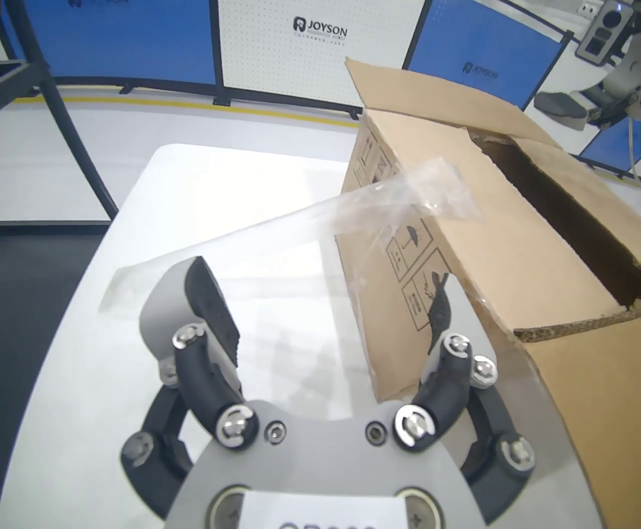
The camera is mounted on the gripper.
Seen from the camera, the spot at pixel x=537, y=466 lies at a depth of 20.9 centimetres.
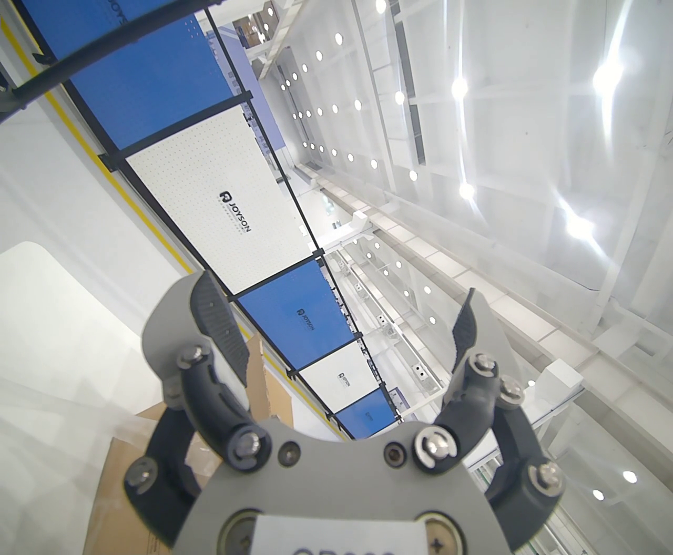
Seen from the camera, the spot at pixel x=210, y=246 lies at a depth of 230.2 centimetres.
